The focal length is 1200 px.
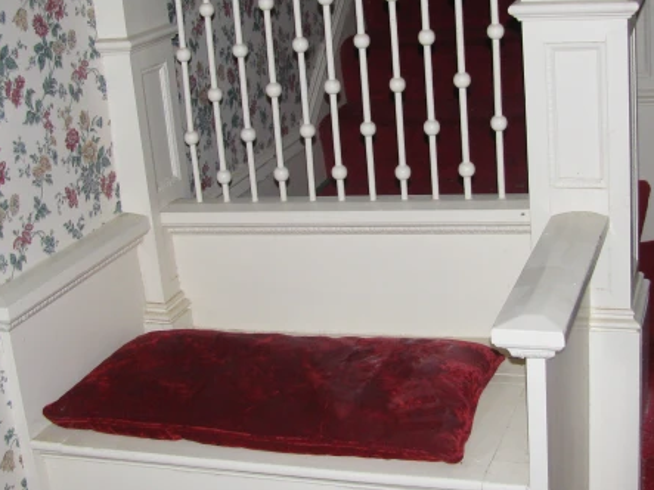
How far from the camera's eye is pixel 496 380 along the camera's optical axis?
2426mm

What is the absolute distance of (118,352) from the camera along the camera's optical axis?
260cm

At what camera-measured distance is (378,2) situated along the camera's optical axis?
154 inches

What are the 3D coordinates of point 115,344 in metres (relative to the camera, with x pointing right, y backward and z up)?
(-0.47, -2.68, -0.22)

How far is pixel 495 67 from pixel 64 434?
114cm

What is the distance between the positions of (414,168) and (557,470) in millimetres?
1618

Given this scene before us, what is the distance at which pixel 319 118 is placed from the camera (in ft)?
13.0

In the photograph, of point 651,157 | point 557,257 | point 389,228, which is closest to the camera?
point 557,257

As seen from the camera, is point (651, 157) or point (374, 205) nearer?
point (374, 205)

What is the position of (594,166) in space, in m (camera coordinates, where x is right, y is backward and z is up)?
(0.52, -2.32, 0.15)

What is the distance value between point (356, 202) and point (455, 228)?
23 centimetres

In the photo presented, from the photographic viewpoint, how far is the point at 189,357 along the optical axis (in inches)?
98.3

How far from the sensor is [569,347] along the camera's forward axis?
2222 millimetres

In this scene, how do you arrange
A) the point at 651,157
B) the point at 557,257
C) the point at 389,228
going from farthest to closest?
the point at 651,157 > the point at 389,228 > the point at 557,257

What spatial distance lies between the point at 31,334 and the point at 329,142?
1.47 metres

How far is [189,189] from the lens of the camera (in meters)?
2.90

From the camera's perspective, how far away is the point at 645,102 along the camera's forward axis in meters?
3.44

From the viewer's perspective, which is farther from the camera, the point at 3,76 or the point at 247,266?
the point at 247,266

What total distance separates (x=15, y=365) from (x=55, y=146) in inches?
18.3

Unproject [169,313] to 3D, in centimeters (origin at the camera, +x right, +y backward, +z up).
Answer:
(-36, -277, -16)

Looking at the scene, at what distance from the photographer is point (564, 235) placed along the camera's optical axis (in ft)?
7.44

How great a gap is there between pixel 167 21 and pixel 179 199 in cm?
41

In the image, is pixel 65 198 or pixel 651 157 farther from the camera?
pixel 651 157
